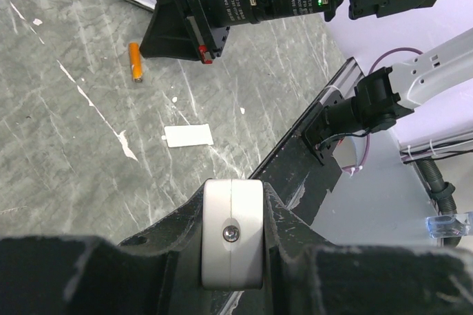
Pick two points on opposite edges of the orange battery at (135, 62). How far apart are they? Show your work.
Real span ≈ 4.5 cm
Edges: (133, 42), (137, 82)
Span in the image = √((137 − 133)² + (82 − 42)²) = 40 px
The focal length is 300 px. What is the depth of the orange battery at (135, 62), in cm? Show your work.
Distance = focal length × real span / span in the image = 300 × 4.5 / 40 = 33.8 cm
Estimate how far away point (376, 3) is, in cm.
22.4
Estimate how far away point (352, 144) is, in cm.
61.1
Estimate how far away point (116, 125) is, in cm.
29.0
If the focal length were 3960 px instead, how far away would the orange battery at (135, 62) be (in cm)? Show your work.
Distance = focal length × real span / span in the image = 3960 × 4.5 / 40 = 445.5 cm
